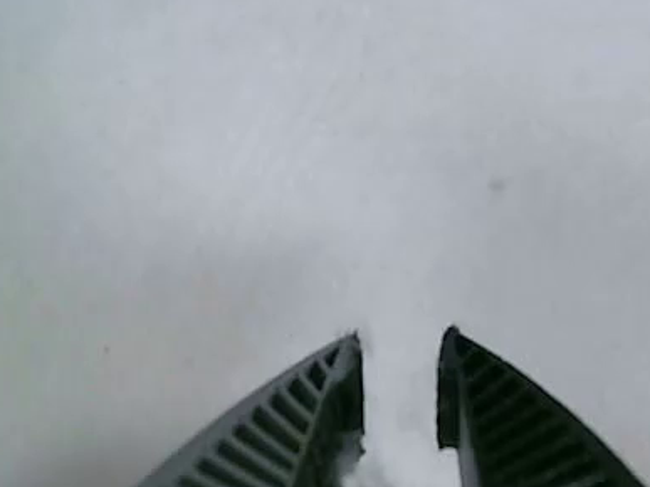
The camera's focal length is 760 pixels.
Operator: How far back from the lens is the spot at <200, 197>? Answer in cm. Return JSON.
Robot: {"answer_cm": 18.8}
Operator: How far back from the lens is the spot at <516, 121>? Answer in cm. Return JSON.
Robot: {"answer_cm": 20.3}
Operator: How far back from the lens is the spot at <467, 323>? Answer in cm. Return JSON.
Robot: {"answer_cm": 18.1}
